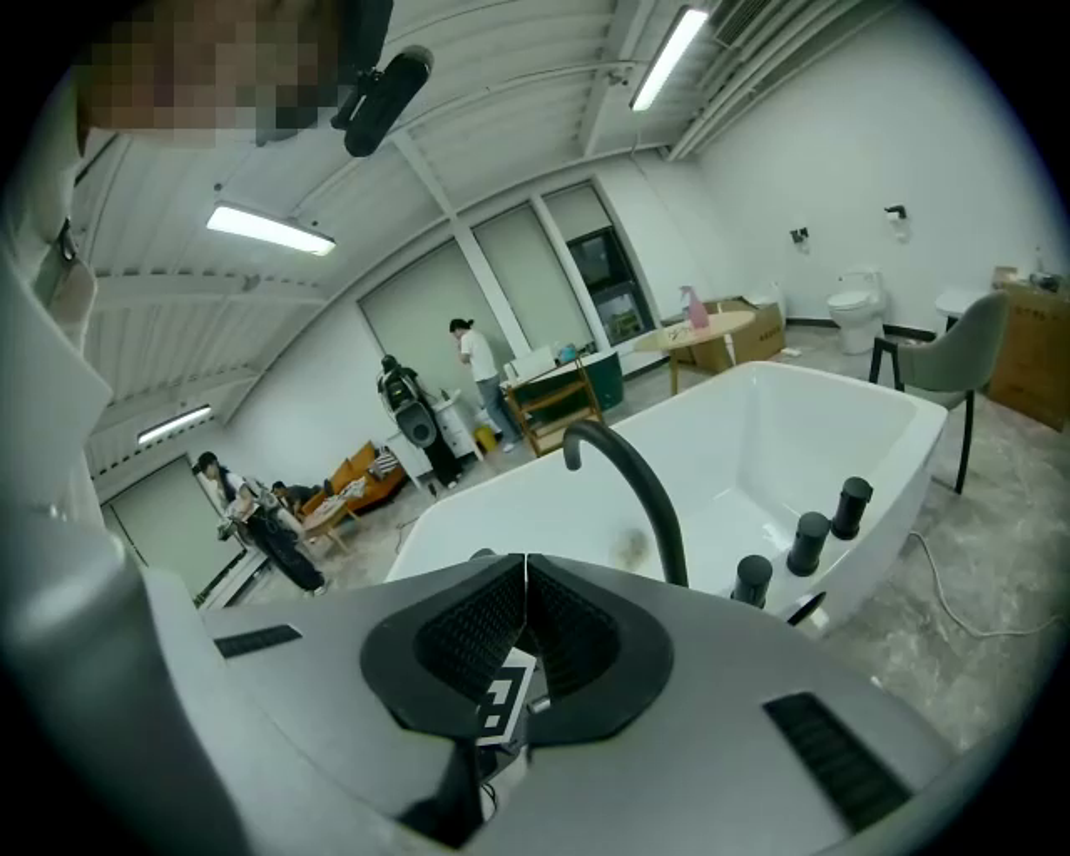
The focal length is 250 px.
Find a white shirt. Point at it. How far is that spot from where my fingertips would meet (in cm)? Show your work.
Where the fingertips would meet: at (515, 549), depth ≈ 10.7 cm
White shirt: at (473, 343), depth ≈ 239.5 cm
Forward = object depth - fingertip depth = 239.5 - 10.7 = 228.8 cm
Right of the fingertips ≈ -55.8 cm
Down from the fingertips ≈ -91.1 cm
Distance = √(forward² + right² + down²) = √(228.8² + (-55.8)² + (-91.1)²) = 252.5 cm
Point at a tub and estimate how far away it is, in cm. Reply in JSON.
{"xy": [759, 447], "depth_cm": 74.5}
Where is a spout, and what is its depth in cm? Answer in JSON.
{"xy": [659, 509], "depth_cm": 19.4}
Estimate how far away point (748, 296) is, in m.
2.255
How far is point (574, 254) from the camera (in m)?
2.644
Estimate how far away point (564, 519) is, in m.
0.881
